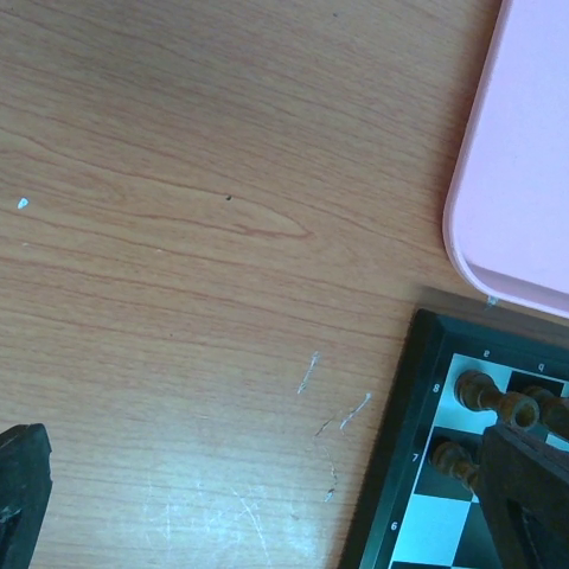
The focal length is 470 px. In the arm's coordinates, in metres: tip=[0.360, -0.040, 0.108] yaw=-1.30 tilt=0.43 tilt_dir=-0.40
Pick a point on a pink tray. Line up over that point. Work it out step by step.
Pink tray: at (545, 208)
Spot straight below the gripper: (200, 351)
Offset right in the image ≈ 0.164 m
Offset up in the image ≈ 0.058 m
Image right, in the arm's axes = (cos(yaw), sin(yaw)) = (cos(-1.30), sin(-1.30)) = (0.267, -0.964)
Image up, in the arm's axes = (-sin(yaw), cos(yaw)) = (0.964, 0.267)
Move = offset right × image right + offset up × image up = 0.164 × (0.267, -0.964) + 0.058 × (0.964, 0.267) = (0.100, -0.143) m
Target = tip + move = (0.360, -0.040) + (0.100, -0.143) = (0.460, -0.183) m
Distance to move = √(0.100² + (-0.143)²) = 0.174 m
Already lined up (within 0.02 m)? 0.174 ≥ 0.02, so no
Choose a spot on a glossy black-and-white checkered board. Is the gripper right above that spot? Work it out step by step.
Glossy black-and-white checkered board: at (443, 530)
Spot straight below the gripper: (200, 351)
Offset right in the image ≈ 0.106 m
Offset up in the image ≈ -0.086 m
Image right, in the arm's axes = (cos(yaw), sin(yaw)) = (cos(-1.30), sin(-1.30)) = (0.267, -0.964)
Image up, in the arm's axes = (-sin(yaw), cos(yaw)) = (0.964, 0.267)
Move = offset right × image right + offset up × image up = 0.106 × (0.267, -0.964) + (-0.086) × (0.964, 0.267) = (-0.055, -0.125) m
Target = tip + move = (0.360, -0.040) + (-0.055, -0.125) = (0.305, -0.165) m
Distance to move = √((-0.055)² + (-0.125)²) = 0.137 m
Lined up (within 0.02 m)? 0.137 ≥ 0.02, so no
